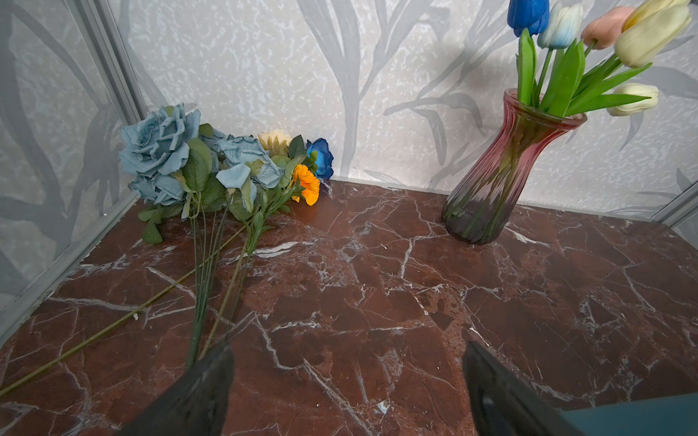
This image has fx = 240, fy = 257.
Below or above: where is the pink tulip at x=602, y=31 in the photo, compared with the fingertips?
above

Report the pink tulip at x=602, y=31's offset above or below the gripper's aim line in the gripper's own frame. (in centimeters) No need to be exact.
14cm up

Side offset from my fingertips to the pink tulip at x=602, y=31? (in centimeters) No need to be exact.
30cm right

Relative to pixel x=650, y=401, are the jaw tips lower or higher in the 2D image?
higher

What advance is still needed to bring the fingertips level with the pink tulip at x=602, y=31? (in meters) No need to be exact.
0.28m

